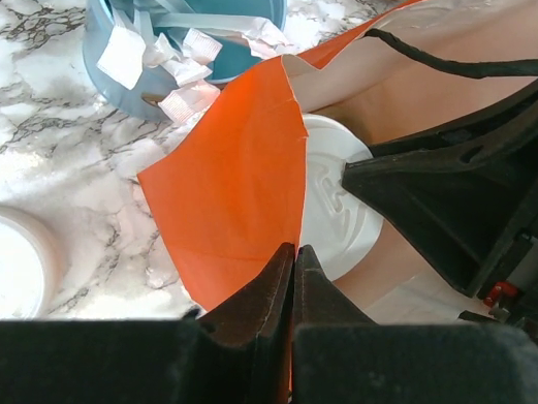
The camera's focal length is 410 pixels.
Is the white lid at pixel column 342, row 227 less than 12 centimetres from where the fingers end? yes
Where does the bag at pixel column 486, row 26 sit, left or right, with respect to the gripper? Right, I think.
